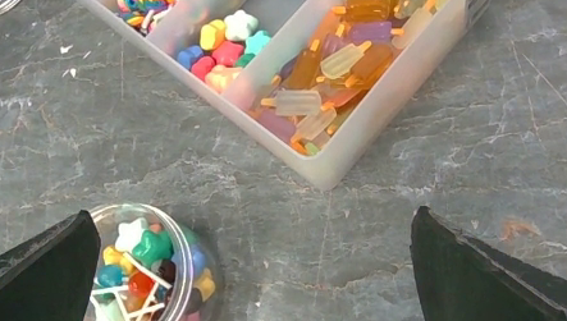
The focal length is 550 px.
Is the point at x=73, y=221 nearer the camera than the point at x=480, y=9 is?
yes

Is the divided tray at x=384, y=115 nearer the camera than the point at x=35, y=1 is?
yes

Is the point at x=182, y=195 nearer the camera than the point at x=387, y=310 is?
no

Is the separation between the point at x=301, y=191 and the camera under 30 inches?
yes

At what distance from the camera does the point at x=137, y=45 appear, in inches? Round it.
around 16 inches

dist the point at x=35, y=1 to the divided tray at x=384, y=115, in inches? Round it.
around 13 inches

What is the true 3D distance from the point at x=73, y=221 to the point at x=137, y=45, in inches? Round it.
around 11 inches

